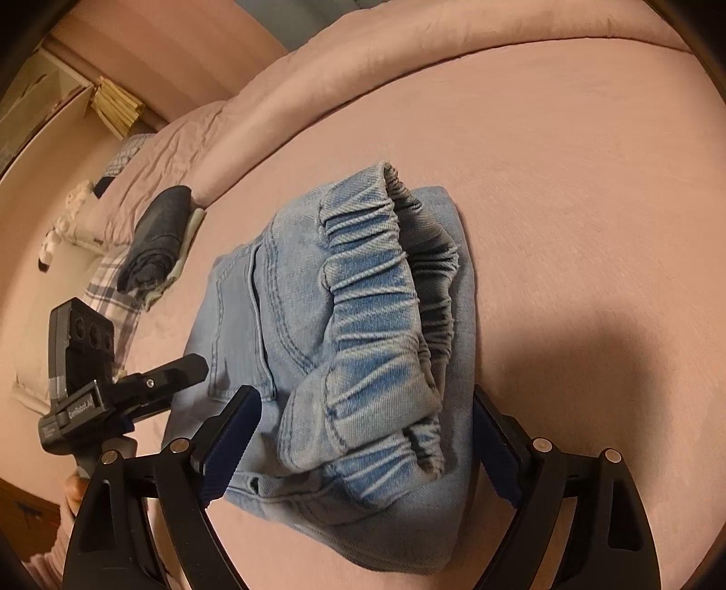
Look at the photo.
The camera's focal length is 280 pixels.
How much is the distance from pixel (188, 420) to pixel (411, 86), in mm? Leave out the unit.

413

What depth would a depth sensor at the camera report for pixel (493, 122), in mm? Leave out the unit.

161

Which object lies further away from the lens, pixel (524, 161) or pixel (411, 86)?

pixel (411, 86)

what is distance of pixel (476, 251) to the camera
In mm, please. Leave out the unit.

131

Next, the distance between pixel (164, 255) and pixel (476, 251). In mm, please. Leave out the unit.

535

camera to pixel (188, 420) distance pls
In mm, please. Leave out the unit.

167

